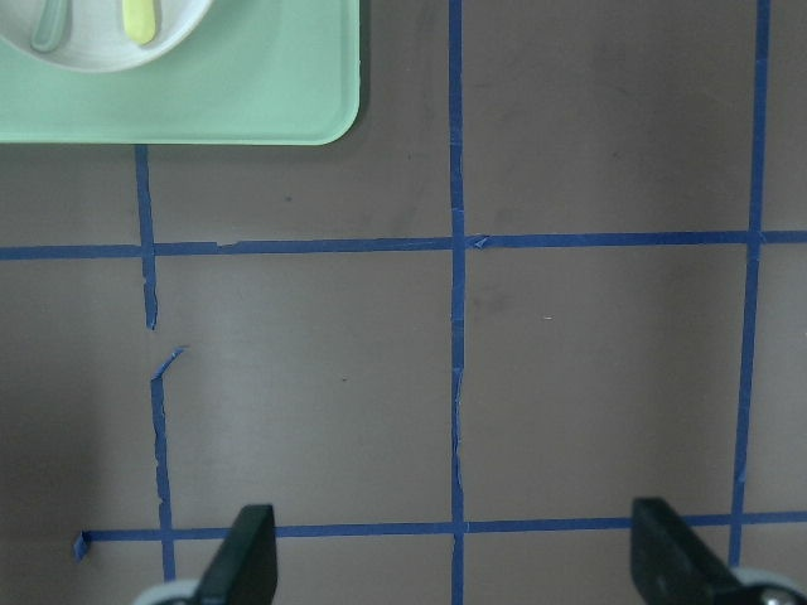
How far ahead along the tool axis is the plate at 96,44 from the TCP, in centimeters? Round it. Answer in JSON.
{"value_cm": 30}

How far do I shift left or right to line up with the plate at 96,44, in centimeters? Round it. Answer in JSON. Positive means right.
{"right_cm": -25}

